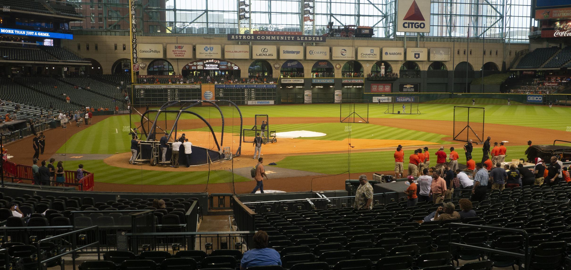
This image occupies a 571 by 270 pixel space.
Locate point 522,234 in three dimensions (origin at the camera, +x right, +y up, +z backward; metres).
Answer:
(4.54, -1.90, -8.14)

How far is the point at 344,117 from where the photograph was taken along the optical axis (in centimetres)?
4982

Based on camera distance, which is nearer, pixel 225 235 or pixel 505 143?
pixel 225 235

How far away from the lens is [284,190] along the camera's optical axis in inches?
763

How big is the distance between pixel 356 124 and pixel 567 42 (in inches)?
2243

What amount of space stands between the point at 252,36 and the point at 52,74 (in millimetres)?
31263

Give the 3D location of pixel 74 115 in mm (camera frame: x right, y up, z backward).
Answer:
(-22058, 2068, -44315)

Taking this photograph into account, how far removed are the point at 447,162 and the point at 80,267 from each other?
760 inches

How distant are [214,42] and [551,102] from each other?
52705mm

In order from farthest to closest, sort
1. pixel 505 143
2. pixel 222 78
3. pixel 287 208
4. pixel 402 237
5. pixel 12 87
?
pixel 222 78 → pixel 12 87 → pixel 505 143 → pixel 287 208 → pixel 402 237

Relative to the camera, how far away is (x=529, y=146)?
2382 centimetres

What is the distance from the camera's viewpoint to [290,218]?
11.4 m

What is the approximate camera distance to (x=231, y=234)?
331 inches

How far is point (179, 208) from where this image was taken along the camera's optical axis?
12330 mm

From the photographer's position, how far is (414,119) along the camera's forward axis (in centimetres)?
4868

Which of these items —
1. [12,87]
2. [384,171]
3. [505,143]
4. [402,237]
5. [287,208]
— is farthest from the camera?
[12,87]

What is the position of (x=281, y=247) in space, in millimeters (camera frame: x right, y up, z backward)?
(-67, -2114, -7983)

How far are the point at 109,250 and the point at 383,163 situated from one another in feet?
63.0

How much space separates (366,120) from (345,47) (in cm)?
3275

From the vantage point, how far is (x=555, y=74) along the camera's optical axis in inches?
2916

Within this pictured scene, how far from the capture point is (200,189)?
63.8 feet
